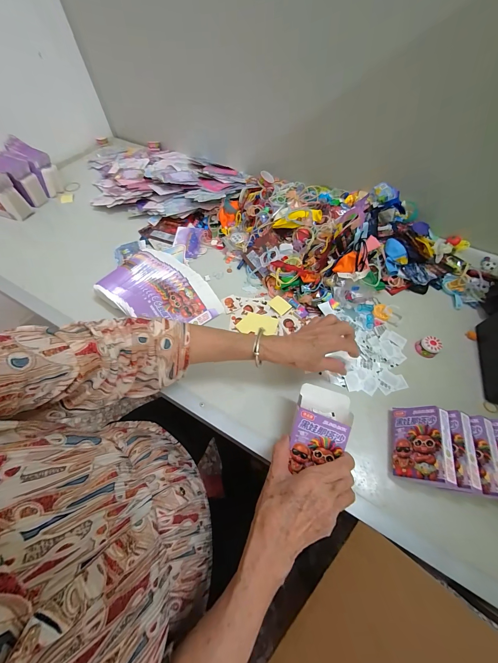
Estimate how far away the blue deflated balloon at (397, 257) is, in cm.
51.1
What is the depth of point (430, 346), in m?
0.42
